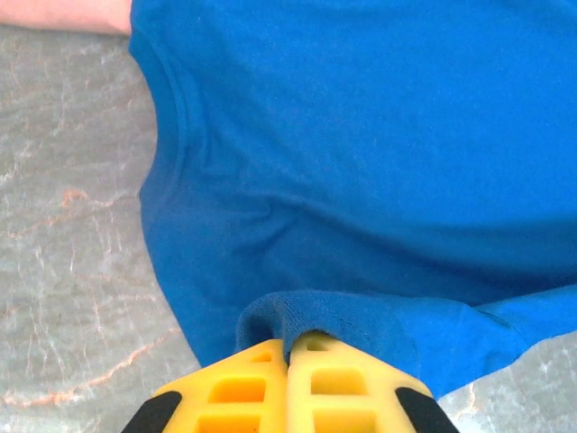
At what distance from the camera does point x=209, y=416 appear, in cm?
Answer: approximately 5.9 centimeters
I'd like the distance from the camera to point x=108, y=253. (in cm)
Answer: approximately 27.1 centimeters
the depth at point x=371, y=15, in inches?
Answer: approximately 11.9 inches
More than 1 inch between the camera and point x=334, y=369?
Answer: yes
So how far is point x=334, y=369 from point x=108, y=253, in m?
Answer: approximately 0.247 meters
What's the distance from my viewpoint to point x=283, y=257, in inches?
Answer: approximately 10.5 inches
